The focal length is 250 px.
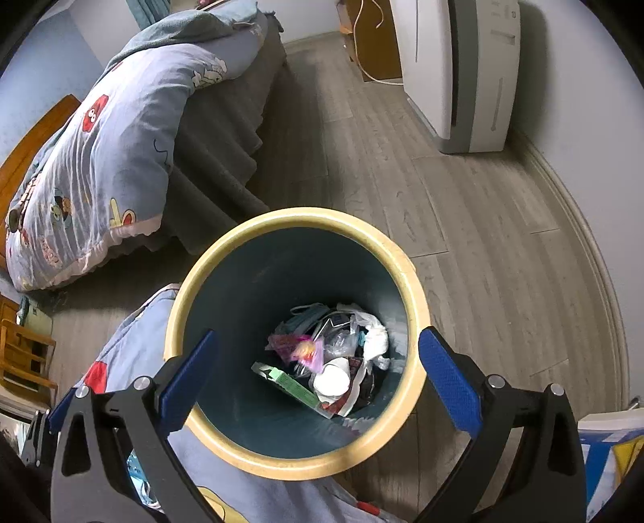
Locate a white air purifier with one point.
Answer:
[463,73]

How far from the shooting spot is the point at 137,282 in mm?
674

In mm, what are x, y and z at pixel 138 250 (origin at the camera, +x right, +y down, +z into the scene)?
(-669, -48, 742)

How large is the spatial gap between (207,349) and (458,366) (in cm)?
10.0

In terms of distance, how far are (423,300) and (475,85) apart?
23.00 inches

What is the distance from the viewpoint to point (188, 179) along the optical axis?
1.153 ft

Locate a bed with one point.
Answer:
[100, 141]

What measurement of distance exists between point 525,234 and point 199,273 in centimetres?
64.4

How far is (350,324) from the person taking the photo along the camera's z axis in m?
0.367

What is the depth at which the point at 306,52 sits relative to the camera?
1528 millimetres

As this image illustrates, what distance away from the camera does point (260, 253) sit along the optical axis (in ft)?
0.940

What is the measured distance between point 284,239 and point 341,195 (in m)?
0.377

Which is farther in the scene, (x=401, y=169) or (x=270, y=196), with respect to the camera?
(x=270, y=196)

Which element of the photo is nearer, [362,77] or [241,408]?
[241,408]

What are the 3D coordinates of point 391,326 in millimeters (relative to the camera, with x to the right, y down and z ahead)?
(100, 86, 324)

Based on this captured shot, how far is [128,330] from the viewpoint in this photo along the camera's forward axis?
28.0 centimetres

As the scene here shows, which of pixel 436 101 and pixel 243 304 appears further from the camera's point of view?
pixel 436 101

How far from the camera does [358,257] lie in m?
0.255

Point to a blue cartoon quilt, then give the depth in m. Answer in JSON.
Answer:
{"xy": [116, 362], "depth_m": 0.262}

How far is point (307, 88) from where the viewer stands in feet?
3.406
